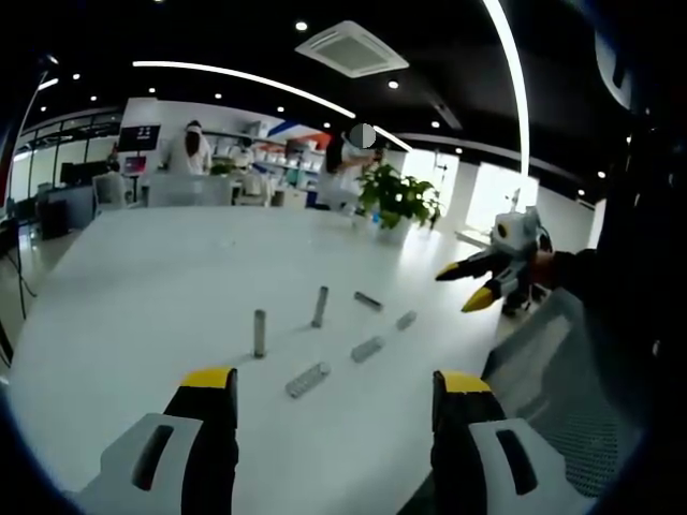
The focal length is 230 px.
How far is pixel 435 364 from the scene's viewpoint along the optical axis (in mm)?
275

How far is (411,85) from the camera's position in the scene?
2534 mm

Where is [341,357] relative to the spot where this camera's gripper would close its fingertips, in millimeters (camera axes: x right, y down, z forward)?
(-2, 51, 144)

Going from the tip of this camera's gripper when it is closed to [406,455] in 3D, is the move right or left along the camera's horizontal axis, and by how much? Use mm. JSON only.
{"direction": "right", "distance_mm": 54}

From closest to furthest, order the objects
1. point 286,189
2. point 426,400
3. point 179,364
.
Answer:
point 179,364 → point 426,400 → point 286,189

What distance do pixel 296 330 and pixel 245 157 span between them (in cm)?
433.0

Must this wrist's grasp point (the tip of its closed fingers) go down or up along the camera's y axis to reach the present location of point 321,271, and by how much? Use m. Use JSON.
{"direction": "up", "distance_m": 0.048}

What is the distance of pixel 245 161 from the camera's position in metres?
3.64

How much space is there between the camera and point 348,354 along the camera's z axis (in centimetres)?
26.8

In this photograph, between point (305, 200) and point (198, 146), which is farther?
point (305, 200)

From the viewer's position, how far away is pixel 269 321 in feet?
0.96

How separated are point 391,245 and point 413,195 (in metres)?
0.23

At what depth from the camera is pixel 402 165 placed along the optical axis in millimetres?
5104

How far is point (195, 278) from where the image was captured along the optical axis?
1.132 ft

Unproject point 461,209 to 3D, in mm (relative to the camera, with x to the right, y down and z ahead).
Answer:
(2550, -1216, 4237)

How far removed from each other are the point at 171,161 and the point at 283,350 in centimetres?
254.3

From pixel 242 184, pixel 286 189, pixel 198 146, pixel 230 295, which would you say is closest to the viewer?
pixel 230 295

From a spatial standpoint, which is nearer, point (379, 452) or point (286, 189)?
point (379, 452)

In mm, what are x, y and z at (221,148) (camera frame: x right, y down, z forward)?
(-2502, -2493, 3839)

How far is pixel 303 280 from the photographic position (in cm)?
44.0

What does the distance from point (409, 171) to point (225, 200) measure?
16.243ft

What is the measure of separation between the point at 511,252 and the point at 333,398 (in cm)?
32.6

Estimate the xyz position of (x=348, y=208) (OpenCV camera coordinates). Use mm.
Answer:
(53, -412, 1567)

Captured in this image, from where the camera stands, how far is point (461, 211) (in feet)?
13.94

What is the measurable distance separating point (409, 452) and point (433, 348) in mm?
187

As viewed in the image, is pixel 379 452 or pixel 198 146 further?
pixel 198 146

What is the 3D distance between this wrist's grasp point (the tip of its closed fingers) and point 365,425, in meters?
0.11
